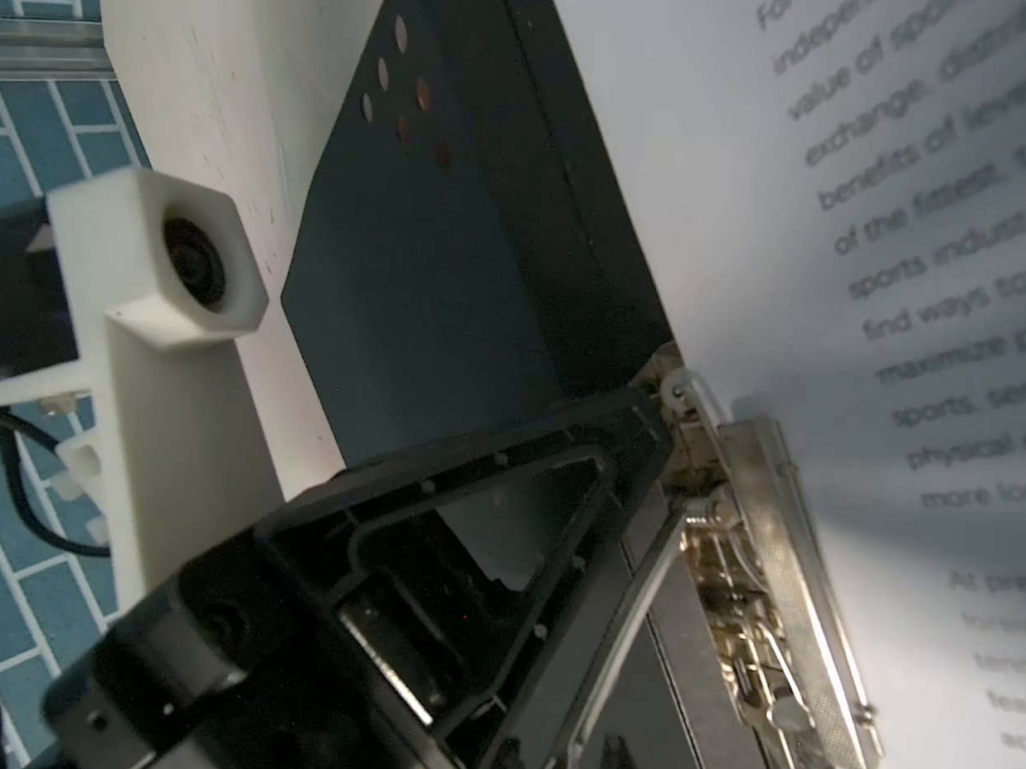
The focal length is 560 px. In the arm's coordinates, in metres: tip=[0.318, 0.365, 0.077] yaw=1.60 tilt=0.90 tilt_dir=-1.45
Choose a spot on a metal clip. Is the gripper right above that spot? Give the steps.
Metal clip: pixel (779, 597)
Spot straight below the gripper: (740, 603)
Error right in the picture ≈ 0.008 m
Error up in the picture ≈ 0.010 m
Picture right, in the arm's axes = (cos(yaw), sin(yaw)) = (cos(1.60), sin(1.60)) = (-0.029, 1.000)
Picture up, in the arm's axes = (-sin(yaw), cos(yaw)) = (-1.000, -0.029)
Move = error right * picture right + error up * picture up = 0.008 * (-0.029, 1.000) + 0.010 * (-1.000, -0.029) = (-0.010, 0.008) m
Goal = tip + move = (0.318, 0.365) + (-0.010, 0.008) = (0.308, 0.373) m
Length of the move = sqrt((-0.010)^2 + 0.008^2) = 0.013 m
Lined up (within 0.02 m)? 0.013 < 0.02, so yes
